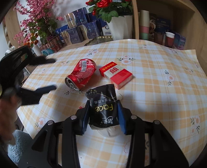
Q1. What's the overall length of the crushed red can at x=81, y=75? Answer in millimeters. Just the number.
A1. 107

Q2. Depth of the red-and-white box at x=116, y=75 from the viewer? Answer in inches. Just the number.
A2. 8.4

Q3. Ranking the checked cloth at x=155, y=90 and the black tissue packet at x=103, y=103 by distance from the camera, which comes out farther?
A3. checked cloth

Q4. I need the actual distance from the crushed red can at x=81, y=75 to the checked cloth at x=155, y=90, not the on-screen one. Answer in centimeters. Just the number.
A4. 20.5

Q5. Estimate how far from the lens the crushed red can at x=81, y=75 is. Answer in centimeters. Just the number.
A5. 20.7

